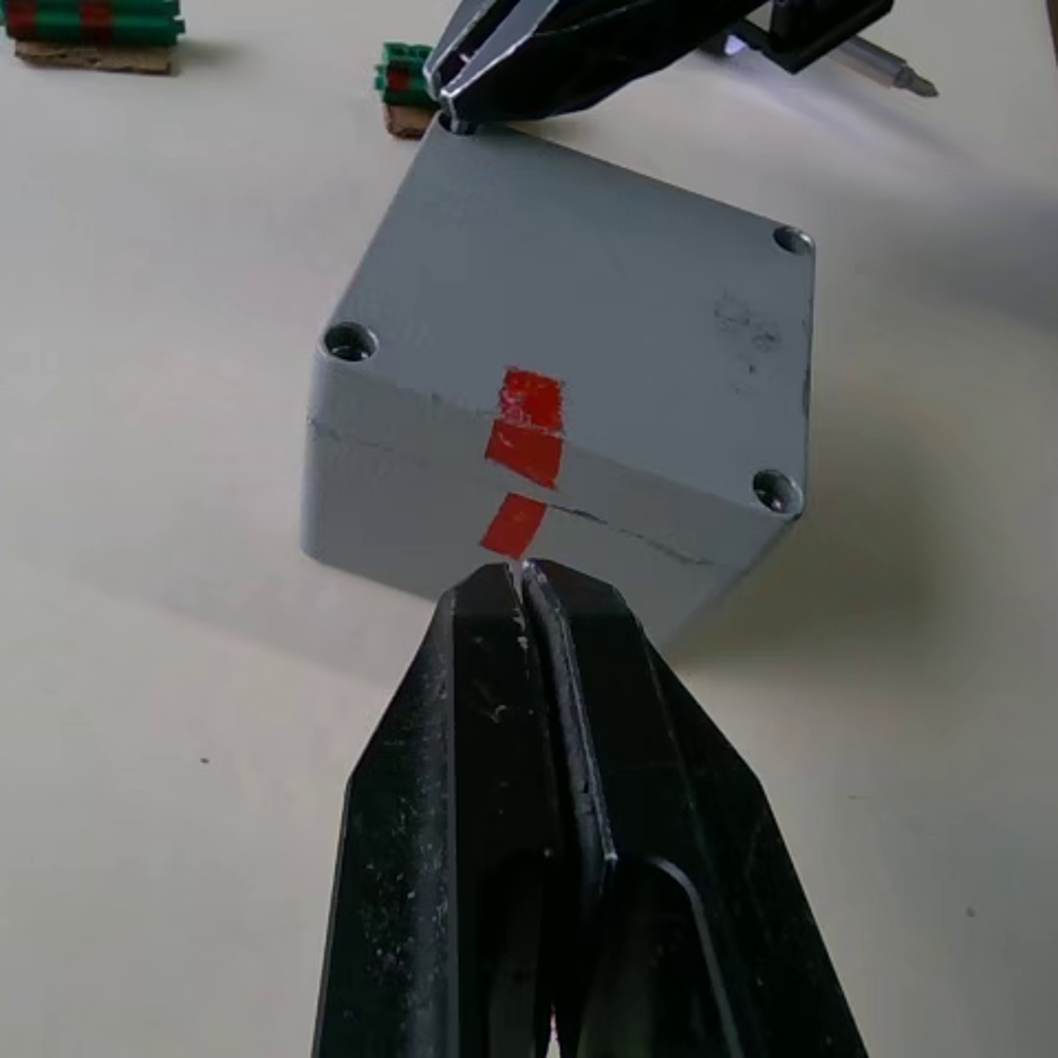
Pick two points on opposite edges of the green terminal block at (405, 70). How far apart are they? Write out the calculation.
Actual size: about 1.6 cm
Opposite edges: (405, 45), (405, 104)
Size in pixels = 104 - 45 = 59 px
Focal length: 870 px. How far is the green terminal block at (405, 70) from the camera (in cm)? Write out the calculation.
Distance = focal length * actual size / size in pixels = 870 * 1.6 / 59 = 23.6 cm
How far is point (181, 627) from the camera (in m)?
0.163
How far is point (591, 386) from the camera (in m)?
0.136
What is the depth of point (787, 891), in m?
0.060
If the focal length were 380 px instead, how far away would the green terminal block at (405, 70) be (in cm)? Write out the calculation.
Distance = focal length * actual size / size in pixels = 380 * 1.6 / 59 = 10.3 cm
